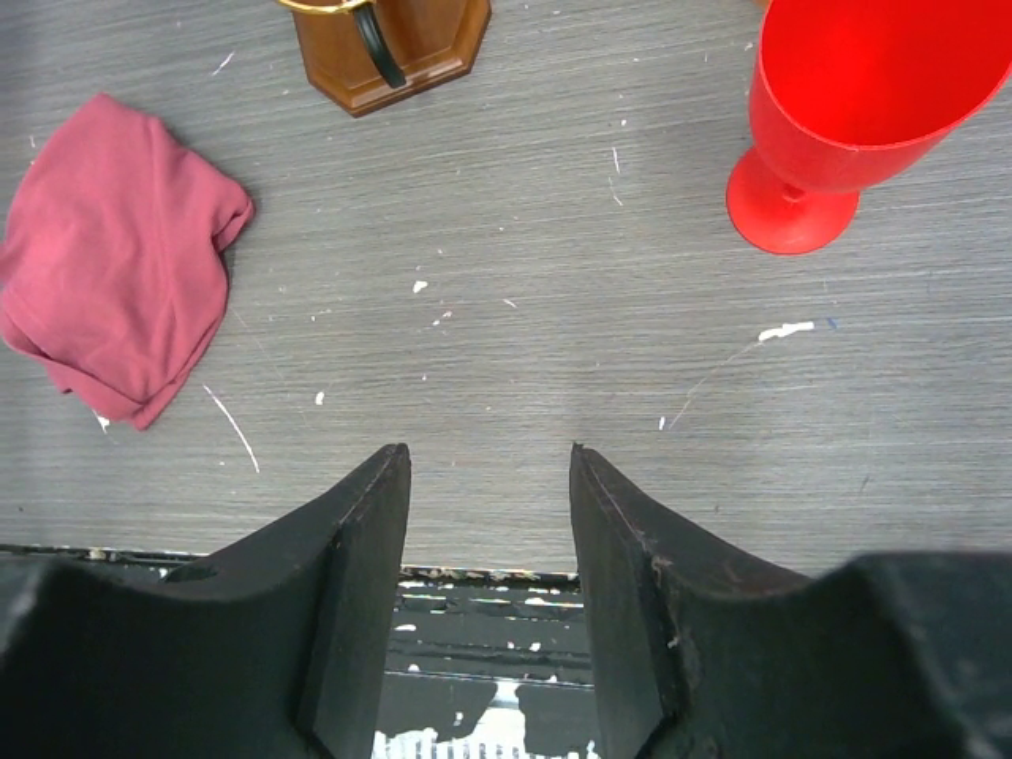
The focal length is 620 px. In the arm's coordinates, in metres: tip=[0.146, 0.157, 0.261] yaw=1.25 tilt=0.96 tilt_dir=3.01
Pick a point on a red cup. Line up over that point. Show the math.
Red cup: at (862, 83)
Going straight down, the gripper lands at: (595, 439)
Gap right in the picture ~ 0.133 m
Gap up in the picture ~ 0.167 m
Picture right, in the arm's axes = (cos(yaw), sin(yaw)) = (cos(1.25), sin(1.25)) = (0.315, 0.949)
Picture up, in the arm's axes = (-sin(yaw), cos(yaw)) = (-0.949, 0.315)
Move = gap right * picture right + gap up * picture up = 0.133 * (0.315, 0.949) + 0.167 * (-0.949, 0.315) = (-0.117, 0.179) m
Goal = tip + move = (0.146, 0.157) + (-0.117, 0.179) = (0.029, 0.336) m
Length of the move = sqrt((-0.117)**2 + 0.179**2) = 0.214 m
Already lined up (within 0.02 m)? 0.214 >= 0.02, so no
